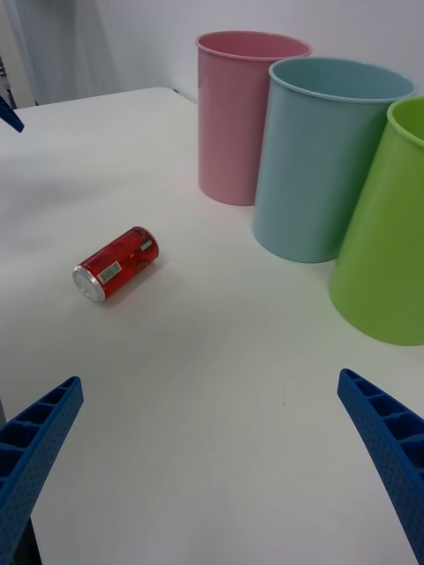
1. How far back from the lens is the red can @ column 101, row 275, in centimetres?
Roughly 40 centimetres from the viewpoint.
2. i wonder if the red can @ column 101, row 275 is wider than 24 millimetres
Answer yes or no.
yes
